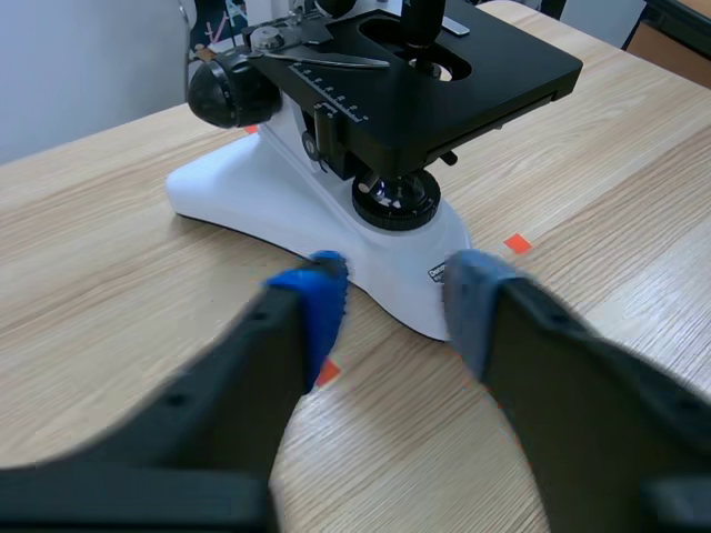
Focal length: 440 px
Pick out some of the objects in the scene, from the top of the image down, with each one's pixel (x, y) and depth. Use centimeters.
white and black microscope: [351, 103], 20.6 cm
red tape marker: [517, 243], 40.4 cm
red tape marker: [329, 371], 32.5 cm

